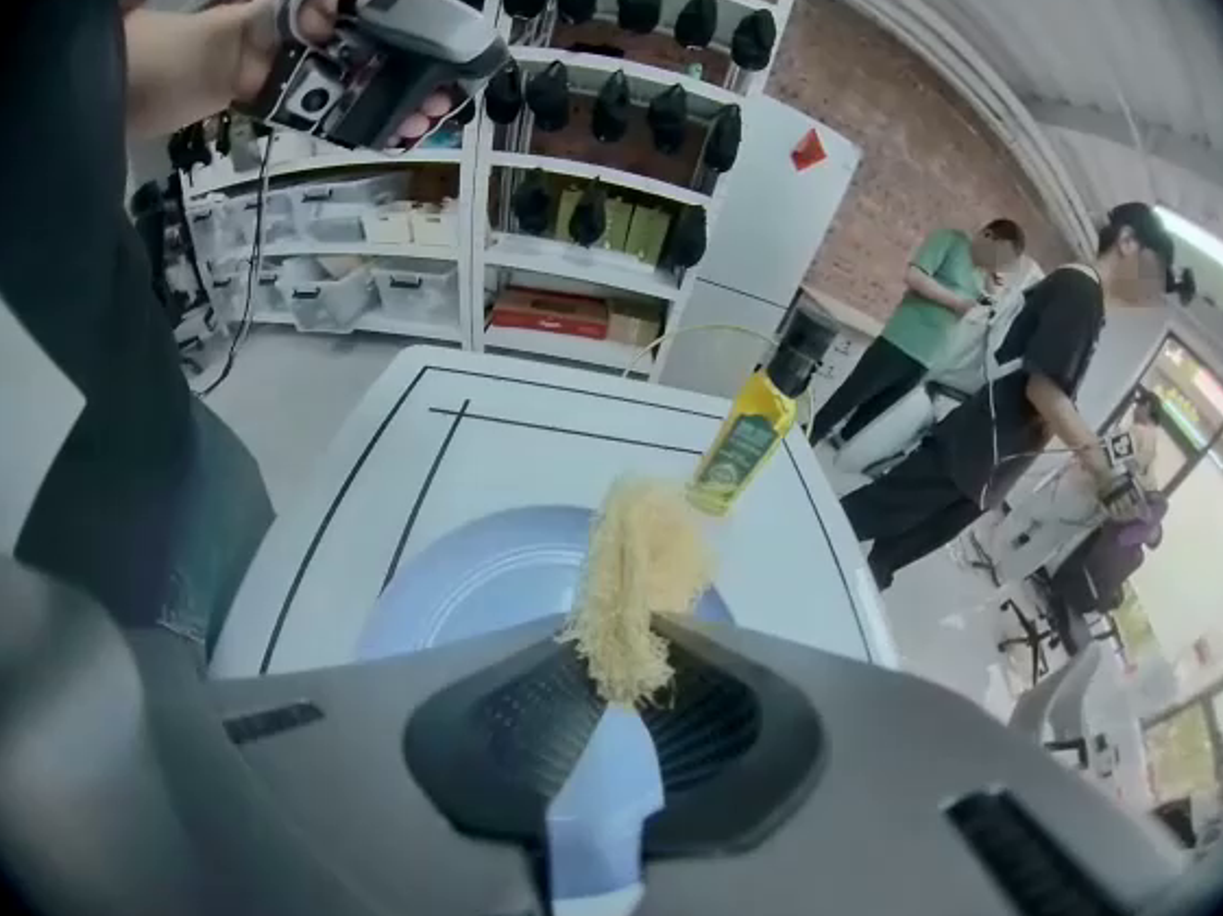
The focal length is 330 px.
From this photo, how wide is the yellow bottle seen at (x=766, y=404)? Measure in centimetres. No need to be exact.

5 cm

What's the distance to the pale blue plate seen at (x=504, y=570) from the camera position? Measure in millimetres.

231 mm

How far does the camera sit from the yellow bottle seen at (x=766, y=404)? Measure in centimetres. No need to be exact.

24 cm

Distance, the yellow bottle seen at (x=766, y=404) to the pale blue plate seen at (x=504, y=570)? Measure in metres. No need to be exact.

0.23 m

